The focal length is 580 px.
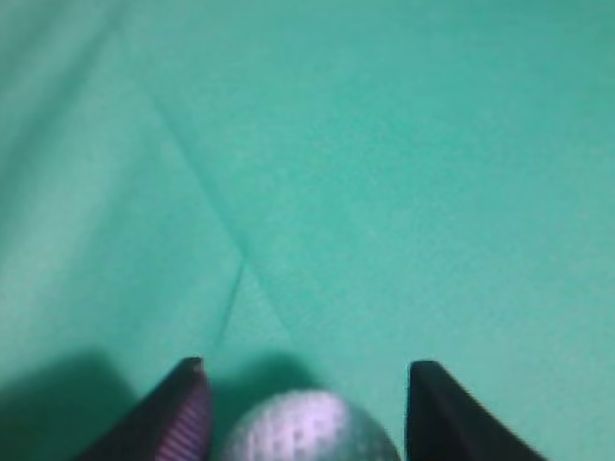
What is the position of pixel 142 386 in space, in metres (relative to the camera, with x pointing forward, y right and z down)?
(0.170, -0.048, 0.045)

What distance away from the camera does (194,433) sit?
0.323 ft

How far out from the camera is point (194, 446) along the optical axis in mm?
99

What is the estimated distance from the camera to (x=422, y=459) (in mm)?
101

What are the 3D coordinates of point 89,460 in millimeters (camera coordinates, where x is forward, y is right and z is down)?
(78, -28, 30)

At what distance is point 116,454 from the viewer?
7.9 cm

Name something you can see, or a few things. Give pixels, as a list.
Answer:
- green table (426, 139)

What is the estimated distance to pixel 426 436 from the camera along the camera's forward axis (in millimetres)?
99

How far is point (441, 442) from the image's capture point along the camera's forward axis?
9.0 cm

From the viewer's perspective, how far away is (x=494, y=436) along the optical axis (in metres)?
0.085

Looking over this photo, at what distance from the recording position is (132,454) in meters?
0.079
